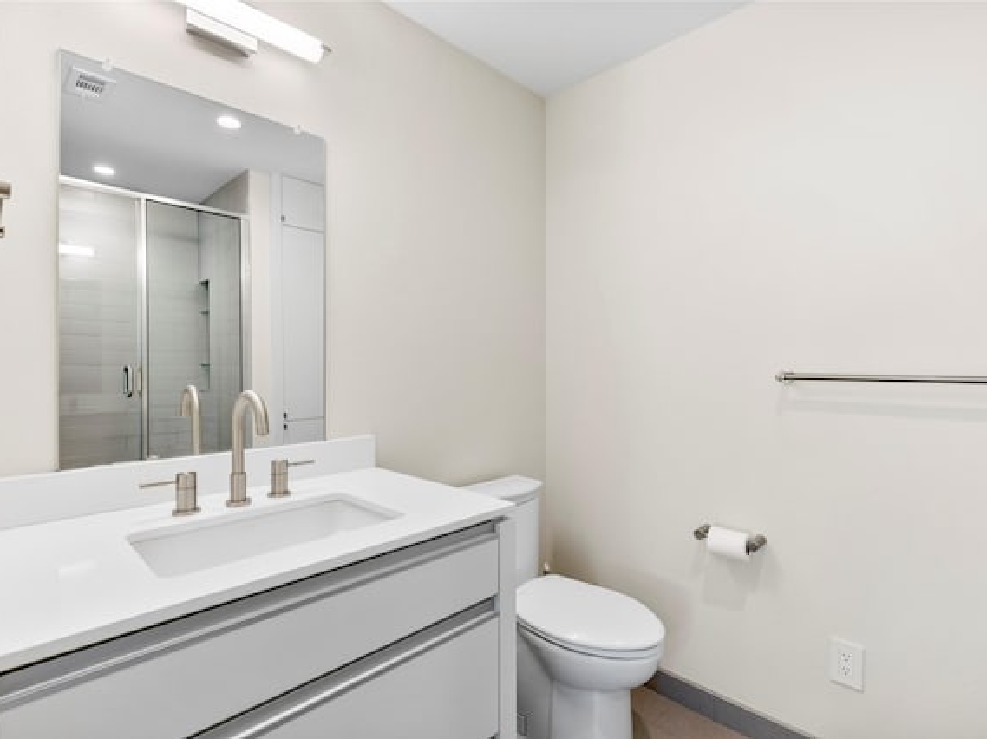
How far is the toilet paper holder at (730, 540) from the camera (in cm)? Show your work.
Endpoints: (692, 532), (764, 548)
Real size ≈ 22.7 cm
Size in pixels = √((764 − 692)² + (548 − 532)²) = 74 px
Focal length ≈ 540 px
Distance = focal length × real size / size in pixels = 540 × 22.7 / 74 = 165.6 cm
